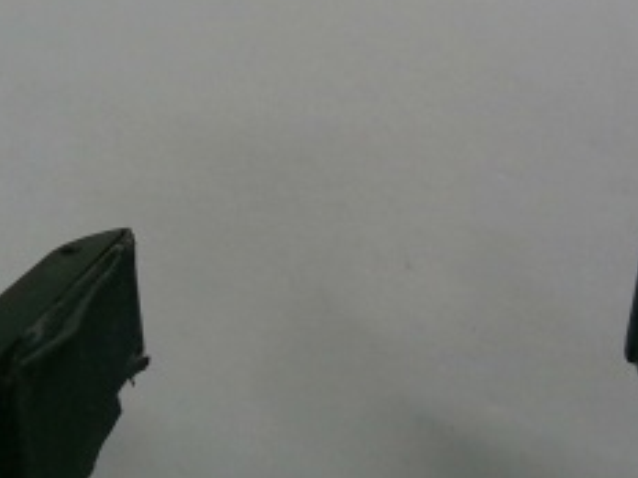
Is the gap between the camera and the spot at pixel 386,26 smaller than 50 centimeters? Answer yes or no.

Yes.

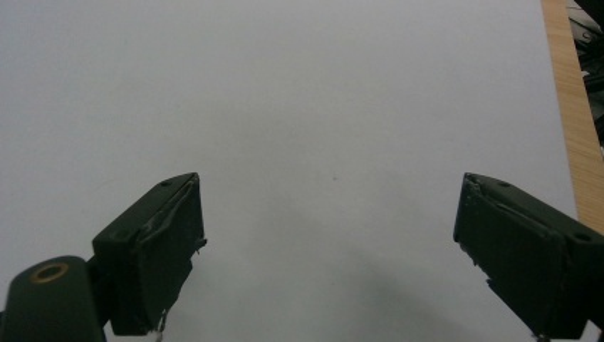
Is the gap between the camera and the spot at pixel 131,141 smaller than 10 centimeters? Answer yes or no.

No.

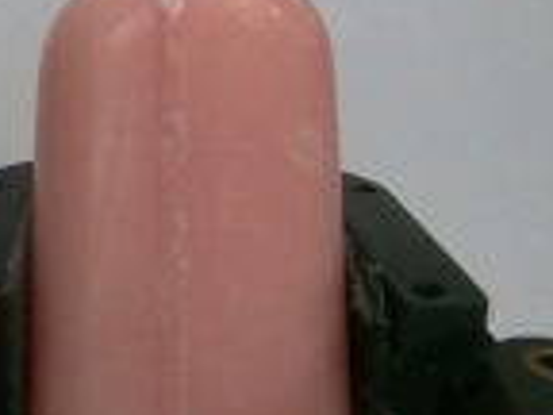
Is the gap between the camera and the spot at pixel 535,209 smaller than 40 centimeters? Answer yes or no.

Yes.

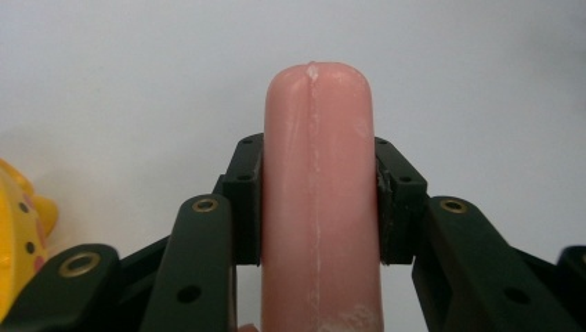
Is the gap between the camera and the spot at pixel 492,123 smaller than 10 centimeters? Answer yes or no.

No.

